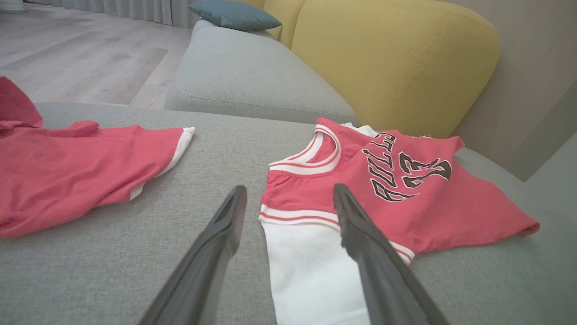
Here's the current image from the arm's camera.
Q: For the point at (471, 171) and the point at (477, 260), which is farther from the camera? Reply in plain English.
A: Of the point at (471, 171) and the point at (477, 260), the camera is farther from the point at (471, 171).
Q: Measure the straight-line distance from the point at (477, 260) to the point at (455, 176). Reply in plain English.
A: distance from the point at (477, 260) to the point at (455, 176) is roughly 16.6 cm
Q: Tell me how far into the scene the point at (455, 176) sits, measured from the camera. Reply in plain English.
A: The range from the camera to the point at (455, 176) is 36.5 cm.
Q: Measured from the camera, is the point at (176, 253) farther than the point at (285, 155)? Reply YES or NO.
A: NO
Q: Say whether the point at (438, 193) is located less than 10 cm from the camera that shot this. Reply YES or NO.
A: NO
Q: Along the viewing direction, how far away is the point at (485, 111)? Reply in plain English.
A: The distance from the camera to the point at (485, 111) is 67.0 cm.
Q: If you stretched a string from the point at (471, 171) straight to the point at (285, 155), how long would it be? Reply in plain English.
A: The 3D distance between the point at (471, 171) and the point at (285, 155) comes to 39.6 cm.
